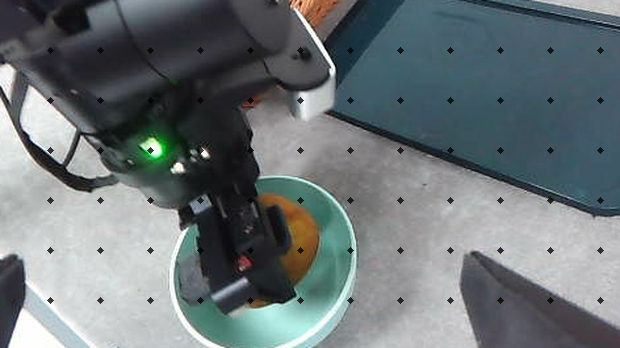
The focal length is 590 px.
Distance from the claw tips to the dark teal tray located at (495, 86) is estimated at 37.8cm.
